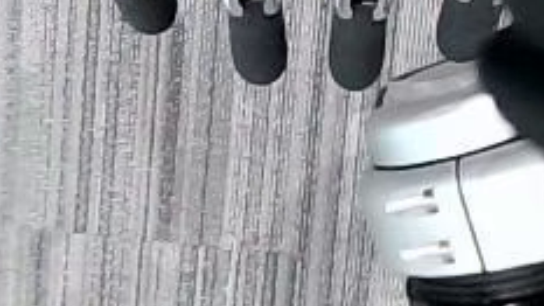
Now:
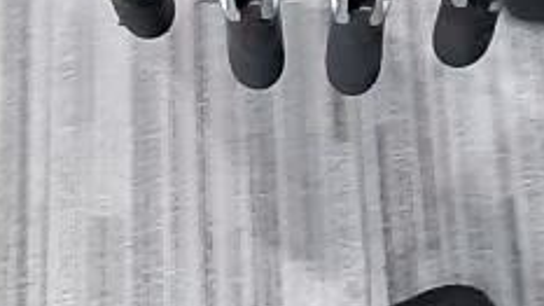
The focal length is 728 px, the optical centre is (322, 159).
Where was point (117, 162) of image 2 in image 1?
out of view
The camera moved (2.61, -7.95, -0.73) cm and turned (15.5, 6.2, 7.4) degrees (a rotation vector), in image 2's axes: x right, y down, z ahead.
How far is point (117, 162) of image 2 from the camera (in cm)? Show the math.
Same point in image 1: out of view, so can't triangulate
Depth by eye ≈ 59.8 cm
